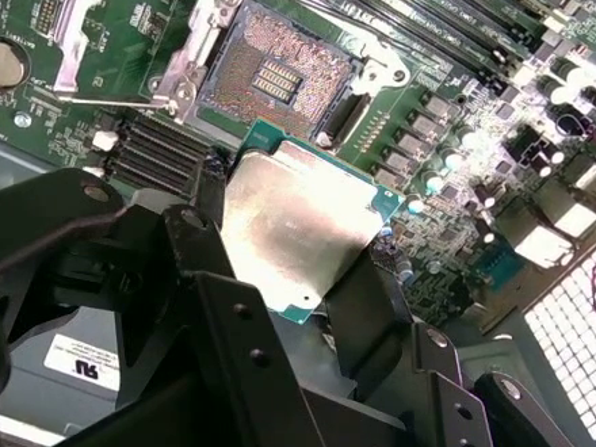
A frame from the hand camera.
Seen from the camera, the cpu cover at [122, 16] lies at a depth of 23.0 centimetres.
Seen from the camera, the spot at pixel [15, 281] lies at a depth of 7.9 centimetres.
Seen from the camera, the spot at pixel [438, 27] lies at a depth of 23.9 centimetres.
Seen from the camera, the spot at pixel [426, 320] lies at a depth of 33.1 centimetres.
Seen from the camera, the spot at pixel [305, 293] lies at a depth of 15.6 centimetres.
